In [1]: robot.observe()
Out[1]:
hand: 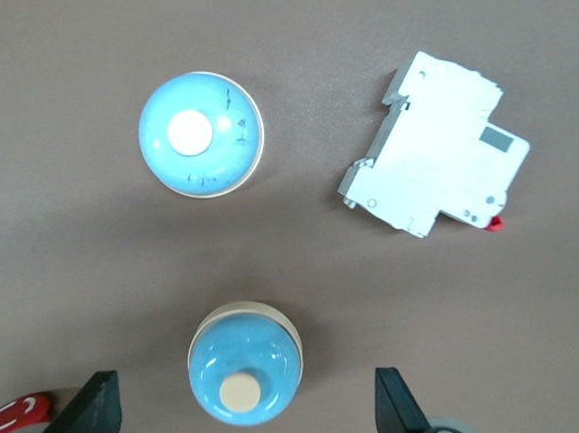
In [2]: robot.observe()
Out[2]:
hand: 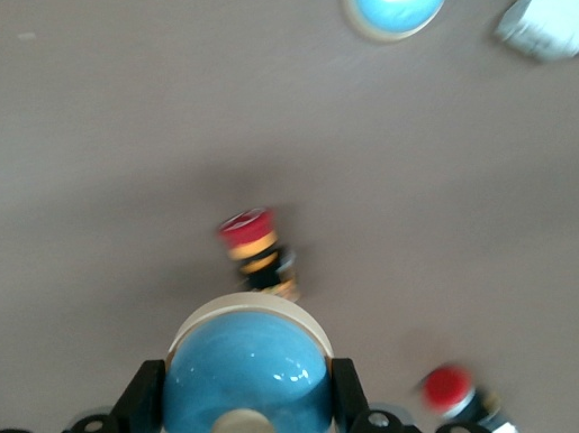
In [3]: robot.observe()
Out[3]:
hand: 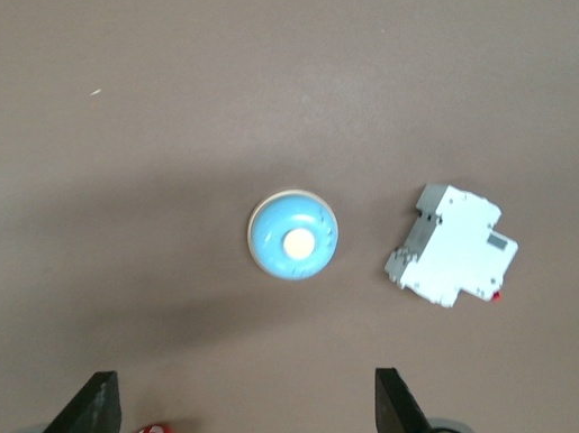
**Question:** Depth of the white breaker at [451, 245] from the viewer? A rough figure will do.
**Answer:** 298 mm.

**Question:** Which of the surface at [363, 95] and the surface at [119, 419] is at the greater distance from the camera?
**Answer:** The surface at [363, 95].

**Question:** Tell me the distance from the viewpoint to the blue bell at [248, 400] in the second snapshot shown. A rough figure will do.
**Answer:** 126 mm.

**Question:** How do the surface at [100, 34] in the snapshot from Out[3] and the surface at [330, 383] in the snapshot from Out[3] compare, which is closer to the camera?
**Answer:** The surface at [100, 34] in the snapshot from Out[3].

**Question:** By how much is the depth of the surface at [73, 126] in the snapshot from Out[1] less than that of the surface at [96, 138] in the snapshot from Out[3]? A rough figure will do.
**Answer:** 67 mm.

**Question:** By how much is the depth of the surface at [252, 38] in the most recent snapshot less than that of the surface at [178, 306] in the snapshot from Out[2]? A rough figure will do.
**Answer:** 53 mm.

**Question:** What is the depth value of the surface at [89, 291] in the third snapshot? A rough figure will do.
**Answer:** 309 mm.

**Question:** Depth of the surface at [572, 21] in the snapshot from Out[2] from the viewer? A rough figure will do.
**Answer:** 268 mm.

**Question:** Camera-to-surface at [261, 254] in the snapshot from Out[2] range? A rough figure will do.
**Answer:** 310 mm.

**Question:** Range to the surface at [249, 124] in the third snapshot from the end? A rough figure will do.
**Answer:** 204 mm.

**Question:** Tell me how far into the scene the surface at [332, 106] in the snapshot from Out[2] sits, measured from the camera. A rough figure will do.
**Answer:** 314 mm.

